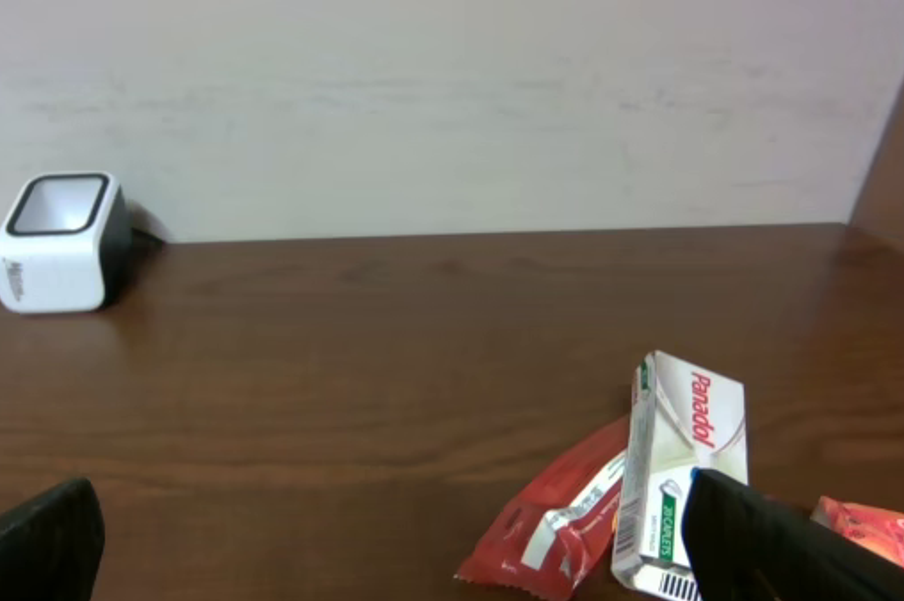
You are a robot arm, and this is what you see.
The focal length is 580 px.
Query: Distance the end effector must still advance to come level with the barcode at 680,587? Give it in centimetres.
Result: Close to 10.7 cm.
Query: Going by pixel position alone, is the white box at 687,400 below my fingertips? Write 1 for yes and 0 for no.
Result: 0.
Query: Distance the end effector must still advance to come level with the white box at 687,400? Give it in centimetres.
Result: Close to 18.7 cm.
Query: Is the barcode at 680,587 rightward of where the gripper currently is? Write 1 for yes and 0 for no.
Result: 1
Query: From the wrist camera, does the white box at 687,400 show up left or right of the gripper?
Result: right
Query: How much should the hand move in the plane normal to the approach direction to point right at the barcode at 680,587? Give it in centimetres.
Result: Aligning the claw with the barcode at 680,587 in the tool frame takes 12.8 cm to the right and 13.9 cm down.
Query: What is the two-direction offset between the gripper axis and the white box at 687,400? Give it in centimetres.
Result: Shift 15.9 cm to the right and 9.5 cm down.
